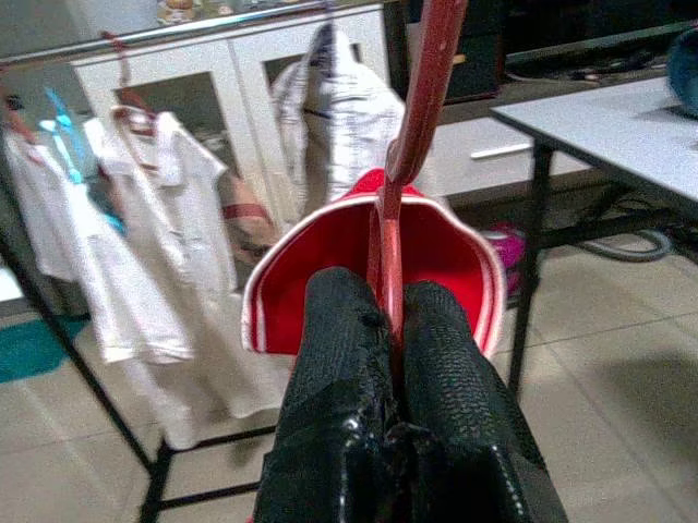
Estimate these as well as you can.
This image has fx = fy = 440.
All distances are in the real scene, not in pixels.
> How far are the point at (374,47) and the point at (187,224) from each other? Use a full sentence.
distance from the point at (374,47) to the point at (187,224) is roughly 663 millimetres
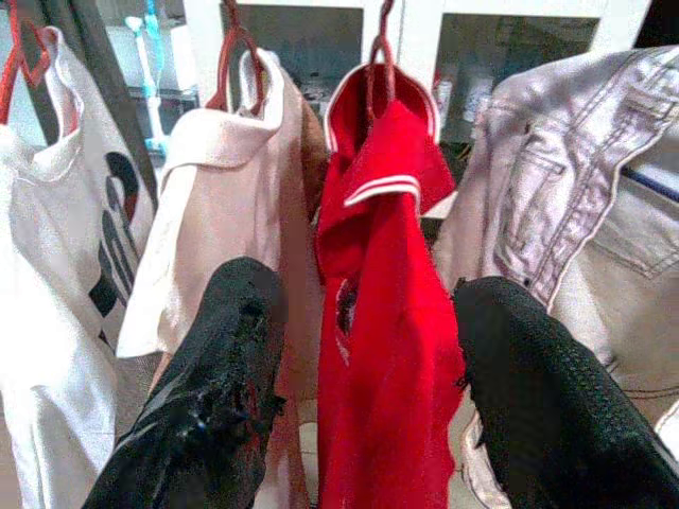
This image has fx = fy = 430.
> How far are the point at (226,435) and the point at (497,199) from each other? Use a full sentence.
distance from the point at (226,435) to the point at (497,199) is roughly 355 millimetres
